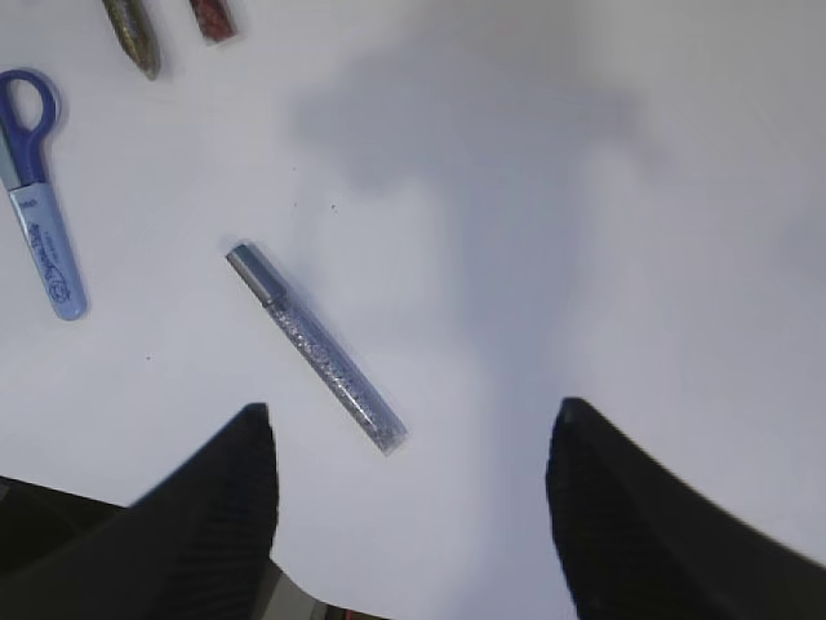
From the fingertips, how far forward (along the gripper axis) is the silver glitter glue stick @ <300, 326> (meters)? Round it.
0.18m
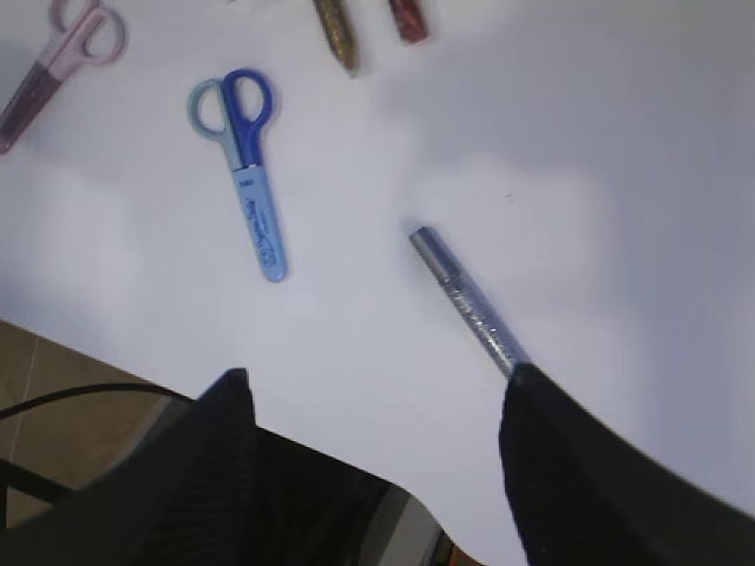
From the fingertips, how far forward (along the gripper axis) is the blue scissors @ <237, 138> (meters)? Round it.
0.23m
